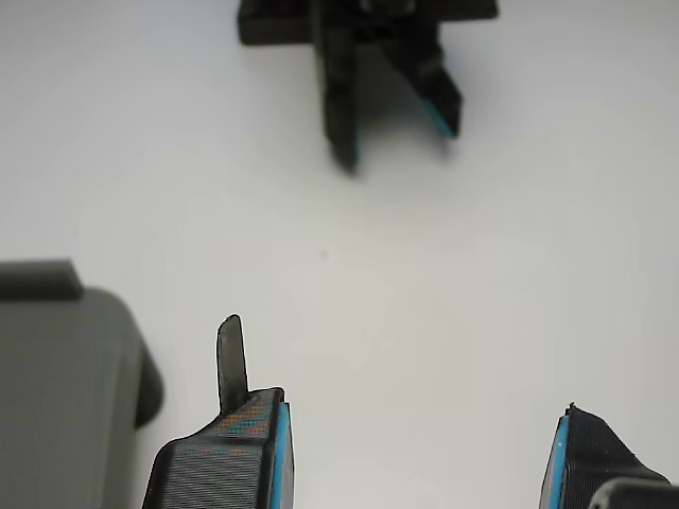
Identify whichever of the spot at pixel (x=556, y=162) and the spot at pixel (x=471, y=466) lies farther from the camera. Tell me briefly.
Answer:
The farther one is the spot at pixel (x=556, y=162).
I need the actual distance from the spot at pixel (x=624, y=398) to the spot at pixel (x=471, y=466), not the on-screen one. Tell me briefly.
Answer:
They're about 8.8 centimeters apart.
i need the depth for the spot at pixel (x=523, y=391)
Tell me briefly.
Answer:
It's roughly 34.3 centimeters from the lens.
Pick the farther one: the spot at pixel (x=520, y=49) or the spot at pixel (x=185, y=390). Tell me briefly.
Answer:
The spot at pixel (x=520, y=49) is more distant.
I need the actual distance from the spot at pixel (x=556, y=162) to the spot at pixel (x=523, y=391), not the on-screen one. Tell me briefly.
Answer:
About 16.3 centimeters.
